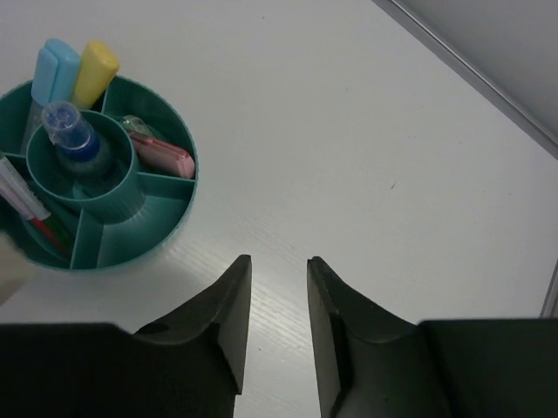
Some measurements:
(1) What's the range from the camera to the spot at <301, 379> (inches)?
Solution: Its depth is about 13.6 in.
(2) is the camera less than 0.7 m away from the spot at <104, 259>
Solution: Yes
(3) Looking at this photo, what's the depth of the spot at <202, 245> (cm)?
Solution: Close to 34.2 cm.
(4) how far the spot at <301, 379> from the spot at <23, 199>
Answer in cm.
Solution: It comes to 28.7 cm.
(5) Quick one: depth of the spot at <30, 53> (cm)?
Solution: 32.7 cm or so.
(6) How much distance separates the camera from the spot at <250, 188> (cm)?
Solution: Depth: 36.7 cm.
